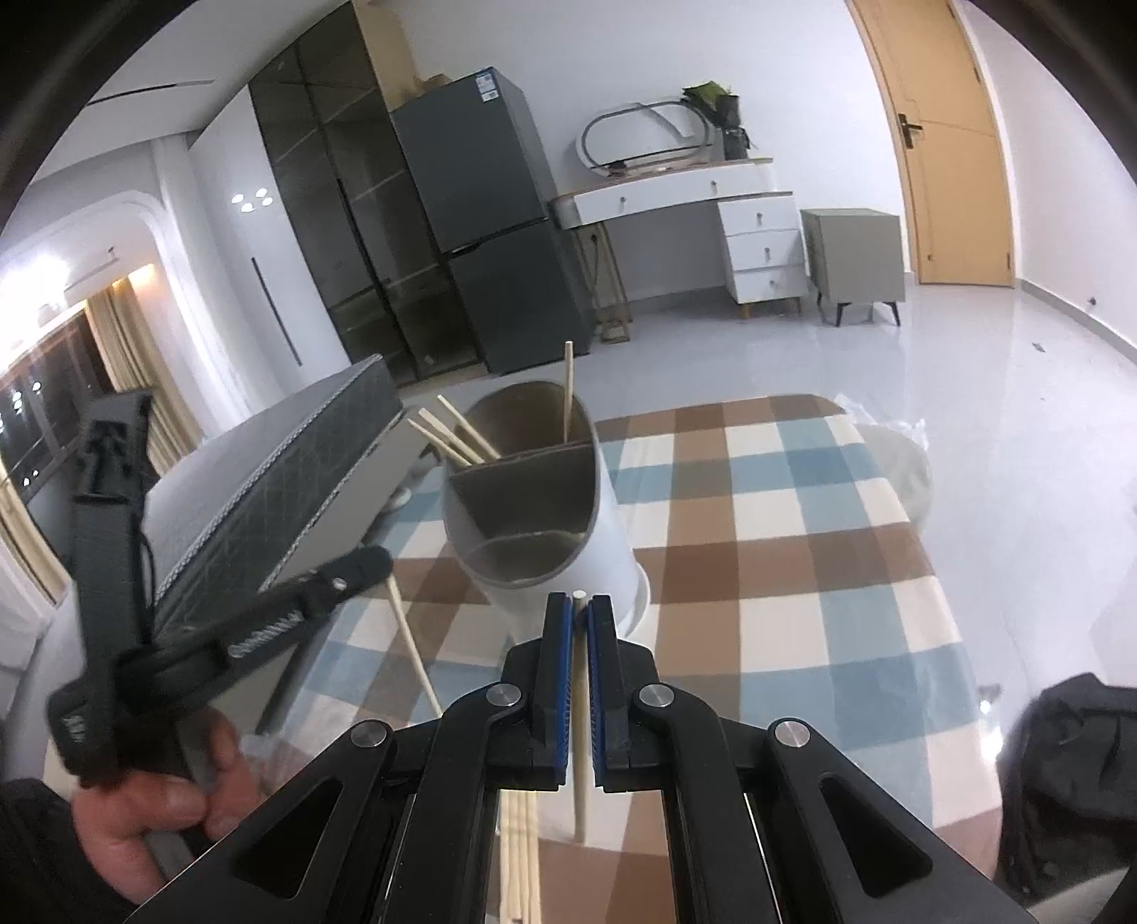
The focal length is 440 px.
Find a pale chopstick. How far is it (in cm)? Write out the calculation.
Position in the image: (471, 457)
Opposite edges: (419, 410), (480, 463)
Span in pixels = sqrt((480 - 419)**2 + (463 - 410)**2) = 81 px
True span ~ 5.6 cm
Depth = focal length * true span / span in pixels = 440 * 5.6 / 81 = 30.4 cm
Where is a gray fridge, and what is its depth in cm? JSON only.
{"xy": [467, 136], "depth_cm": 127.7}
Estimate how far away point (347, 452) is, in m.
1.00
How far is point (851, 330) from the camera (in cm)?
143.1
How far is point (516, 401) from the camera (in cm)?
29.3
